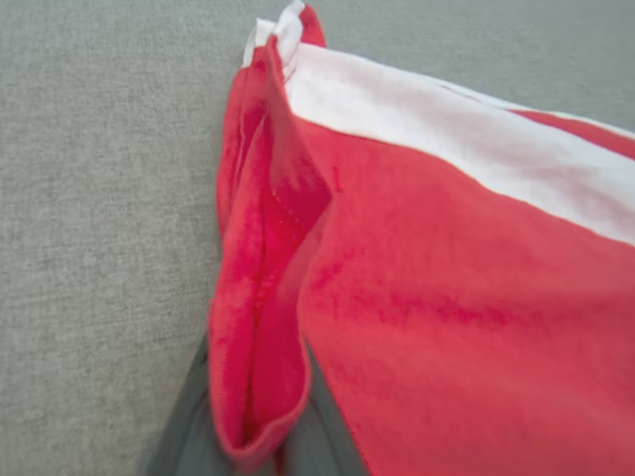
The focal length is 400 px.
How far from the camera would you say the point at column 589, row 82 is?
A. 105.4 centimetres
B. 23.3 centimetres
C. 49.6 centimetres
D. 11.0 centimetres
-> B. 23.3 centimetres
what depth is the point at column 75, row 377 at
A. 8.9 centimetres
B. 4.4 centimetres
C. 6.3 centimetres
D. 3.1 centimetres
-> A. 8.9 centimetres
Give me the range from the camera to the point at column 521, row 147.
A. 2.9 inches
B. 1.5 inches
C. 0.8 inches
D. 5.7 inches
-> D. 5.7 inches
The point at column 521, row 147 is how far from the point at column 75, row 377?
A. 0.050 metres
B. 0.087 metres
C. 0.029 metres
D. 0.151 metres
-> D. 0.151 metres
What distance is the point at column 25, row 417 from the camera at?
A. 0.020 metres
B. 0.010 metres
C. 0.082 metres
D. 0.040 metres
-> C. 0.082 metres
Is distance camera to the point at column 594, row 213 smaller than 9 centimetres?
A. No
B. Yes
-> A. No
